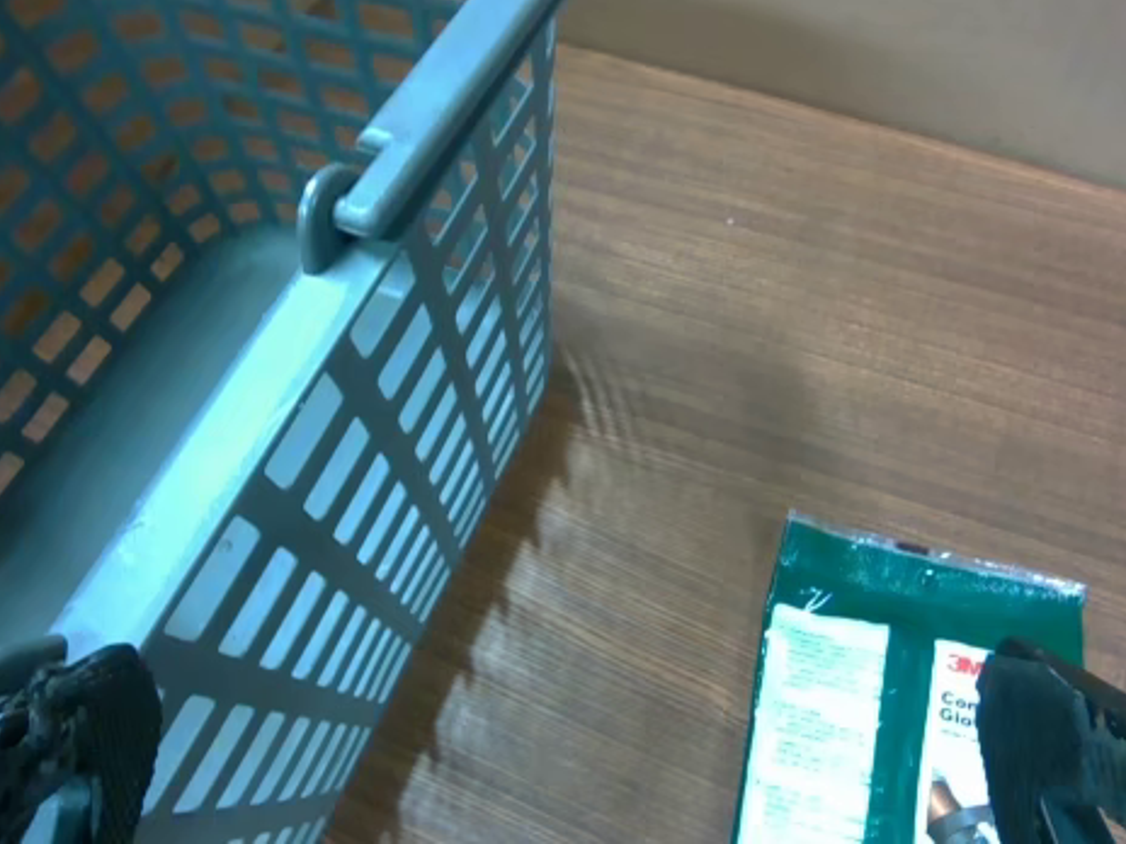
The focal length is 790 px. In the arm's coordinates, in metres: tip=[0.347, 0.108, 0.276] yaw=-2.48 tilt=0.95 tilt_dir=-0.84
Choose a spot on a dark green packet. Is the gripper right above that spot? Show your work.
Dark green packet: pixel (894, 612)
Going straight down, the gripper lands at: (629, 789)
Offset right in the picture ≈ 0.125 m
Offset up in the picture ≈ 0.075 m
Picture right, in the arm's axes = (cos(yaw), sin(yaw)) = (cos(-2.48), sin(-2.48)) = (-0.789, -0.614)
Picture up, in the arm's axes = (-sin(yaw), cos(yaw)) = (0.614, -0.789)
Move = offset right * picture right + offset up * picture up = 0.125 * (-0.789, -0.614) + 0.075 * (0.614, -0.789) = (-0.053, -0.136) m
New position = tip + move = (0.347, 0.108) + (-0.053, -0.136) = (0.294, -0.028) m
Length of the move = sqrt((-0.053)^2 + (-0.136)^2) = 0.146 m
Lined up (within 0.02 m)? 0.146 >= 0.02, so no
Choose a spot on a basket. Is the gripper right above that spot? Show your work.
Basket: pixel (171, 282)
Going straight down, the gripper lands at: (629, 789)
Offset right in the picture ≈ -0.259 m
Offset up in the picture ≈ 0.264 m
Picture right, in the arm's axes = (cos(yaw), sin(yaw)) = (cos(-2.48), sin(-2.48)) = (-0.789, -0.614)
Picture up, in the arm's axes = (-sin(yaw), cos(yaw)) = (0.614, -0.789)
Move = offset right * picture right + offset up * picture up = -0.259 * (-0.789, -0.614) + 0.264 * (0.614, -0.789) = (0.366, -0.049) m
New position = tip + move = (0.347, 0.108) + (0.366, -0.049) = (0.713, 0.059) m
Length of the move = sqrt(0.366^2 + (-0.049)^2) = 0.369 m
Lined up (within 0.02 m)? 0.369 >= 0.02, so no
